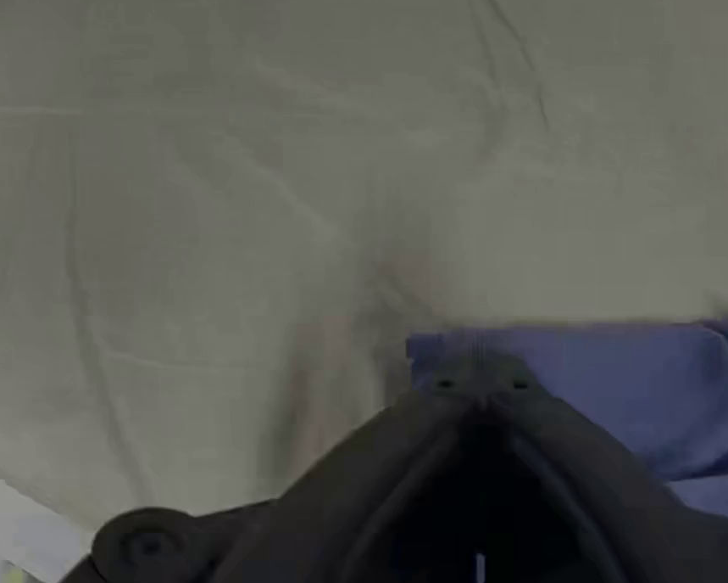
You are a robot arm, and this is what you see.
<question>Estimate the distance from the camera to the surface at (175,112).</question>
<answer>32.6 centimetres</answer>
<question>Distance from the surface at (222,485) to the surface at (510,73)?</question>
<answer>34.0 centimetres</answer>
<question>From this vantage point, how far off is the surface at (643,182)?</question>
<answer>28.0 centimetres</answer>
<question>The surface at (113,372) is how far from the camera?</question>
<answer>24.5 centimetres</answer>
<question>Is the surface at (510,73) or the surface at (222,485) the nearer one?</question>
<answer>the surface at (222,485)</answer>
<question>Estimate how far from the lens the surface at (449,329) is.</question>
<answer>24.7 centimetres</answer>
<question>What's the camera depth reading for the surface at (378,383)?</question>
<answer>23.8 centimetres</answer>
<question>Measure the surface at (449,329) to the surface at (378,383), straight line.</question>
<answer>4.5 centimetres</answer>
